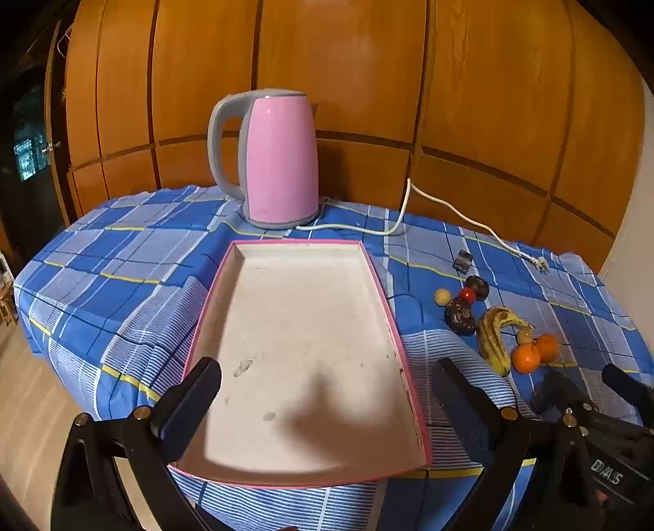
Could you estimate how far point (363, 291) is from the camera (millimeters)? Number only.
317

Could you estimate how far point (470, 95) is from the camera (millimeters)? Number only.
351

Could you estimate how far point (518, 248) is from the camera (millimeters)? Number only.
479

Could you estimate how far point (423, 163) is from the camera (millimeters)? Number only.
488

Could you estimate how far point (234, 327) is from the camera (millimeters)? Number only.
257

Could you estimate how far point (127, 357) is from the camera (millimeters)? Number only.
206

